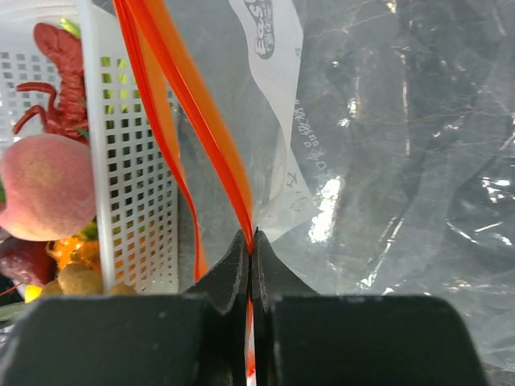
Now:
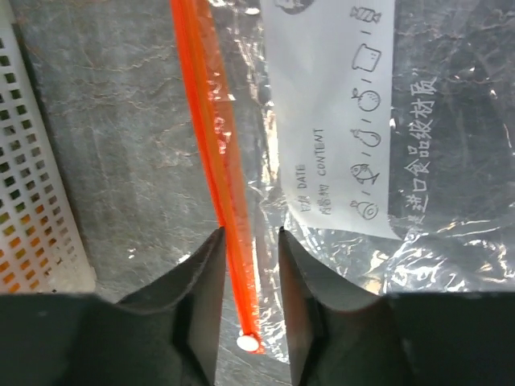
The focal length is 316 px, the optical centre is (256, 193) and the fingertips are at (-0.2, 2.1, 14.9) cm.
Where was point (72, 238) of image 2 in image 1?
[173, 248]
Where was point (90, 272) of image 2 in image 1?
[176, 281]
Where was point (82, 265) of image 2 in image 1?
[173, 274]
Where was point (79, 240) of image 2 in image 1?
[176, 251]
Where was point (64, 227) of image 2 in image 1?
[170, 237]
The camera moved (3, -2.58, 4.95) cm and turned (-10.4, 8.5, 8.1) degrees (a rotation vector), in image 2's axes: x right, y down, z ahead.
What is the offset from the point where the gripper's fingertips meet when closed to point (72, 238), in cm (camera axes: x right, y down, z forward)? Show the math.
In image 1: (173, 248)
Lens distortion: small
Corrected for the turn = (173, 248) rotated by (10.4, -8.5, -8.1) degrees = (128, 206)
Shift in x = 128 - 72 = 56 px
Pixels from centre = 128 - 256 = -128 px
Depth = (focal length * move right - pixels from centre * move ahead) / shift = (316 * 3 - (-128) * 4.95) / 56 = (948 - (-633.6)) / 56 = 1581.6 / 56 = 28.2 cm
Right of the camera: about -16.6 cm
Down from the camera: about 4.0 cm
Offset = (right, down, depth) - fingertips = (-16.6, 4.0, 28.2) - (-0.2, 2.1, 14.9) = (-16.4, 1.9, 13.3) cm
Between the fingers? no
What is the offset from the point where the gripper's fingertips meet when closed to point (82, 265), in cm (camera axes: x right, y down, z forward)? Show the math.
In image 1: (173, 274)
Lens distortion: small
Corrected for the turn = (173, 274) rotated by (10.4, -8.5, -8.1) degrees = (133, 232)
Shift in x = 133 - 82 = 51 px
Pixels from centre = 133 - 256 = -123 px
Depth = (focal length * move right - pixels from centre * move ahead) / shift = (316 * 3 - (-123) * 4.95) / 51 = (948 - (-608.85)) / 51 = 1556.85 / 51 = 30.5 cm
Right of the camera: about -16.9 cm
Down from the camera: about 7.1 cm
Offset = (right, down, depth) - fingertips = (-16.9, 7.1, 30.5) - (-0.2, 2.1, 14.9) = (-16.7, 5.0, 15.6) cm
Between the fingers? no
